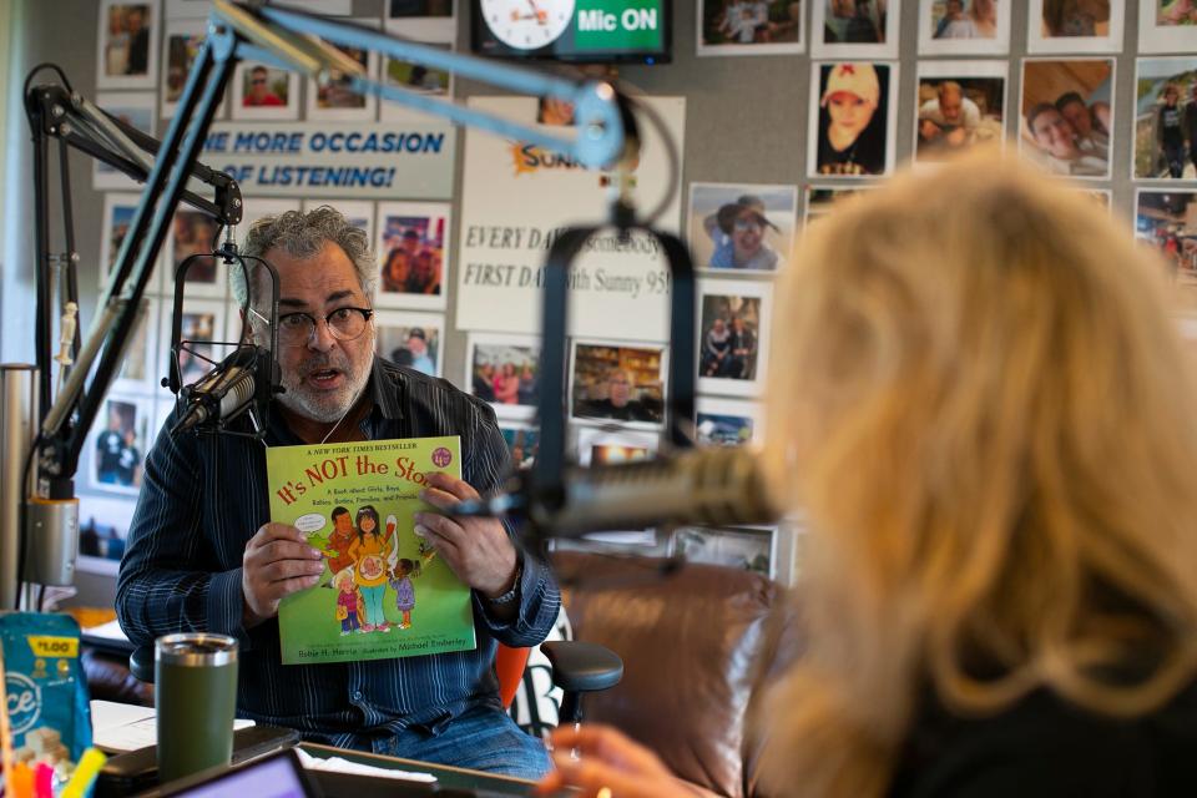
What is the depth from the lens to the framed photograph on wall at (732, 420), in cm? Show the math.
Edges: (696, 420), (760, 420)
True span across the view ≈ 18.5 cm
Apparent span = 760 − 696 = 64 px
Focal length ≈ 1150 px
Distance from the camera = focal length × true span ÷ apparent span = 1150 × 18.5 ÷ 64 = 332.4 cm
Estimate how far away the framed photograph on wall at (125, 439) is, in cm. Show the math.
Edges: (128, 399), (111, 489)
True span across the view ≈ 30.3 cm
Apparent span = √((128 − 111)² + (489 − 399)²) = 92 px
Distance from the camera = focal length × true span ÷ apparent span = 1150 × 30.3 ÷ 92 = 378.8 cm
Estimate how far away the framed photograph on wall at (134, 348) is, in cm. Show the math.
Edges: (158, 300), (131, 387)
True span across the view ≈ 30.0 cm
Apparent span = √((158 − 131)² + (387 − 300)²) = 91 px
Distance from the camera = focal length × true span ÷ apparent span = 1150 × 30.0 ÷ 91 = 379.1 cm
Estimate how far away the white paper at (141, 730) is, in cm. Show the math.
Edges: (90, 701), (255, 724)
True span across the view ≈ 24.3 cm
Apparent span = √((255 − 90)² + (724 − 701)²) = 167 px
Distance from the camera = focal length × true span ÷ apparent span = 1150 × 24.3 ÷ 167 = 167.3 cm
